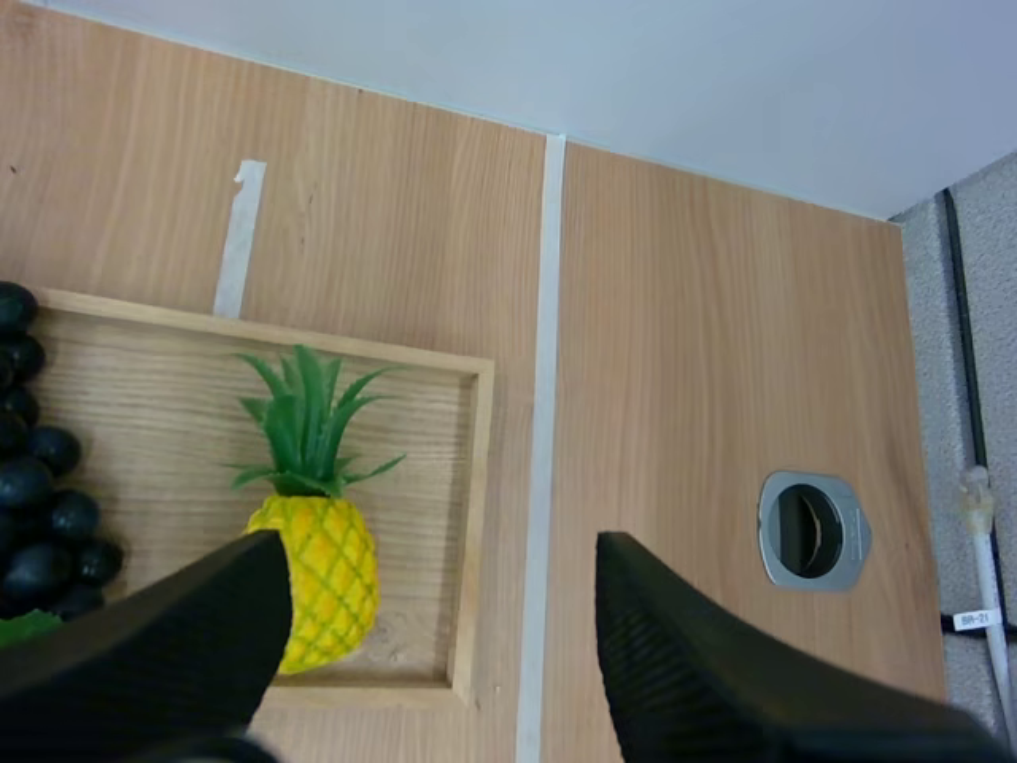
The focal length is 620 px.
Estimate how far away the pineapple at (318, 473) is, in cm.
23.5
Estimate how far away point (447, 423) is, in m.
0.307
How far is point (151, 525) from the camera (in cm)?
26.1
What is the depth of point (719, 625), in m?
0.080
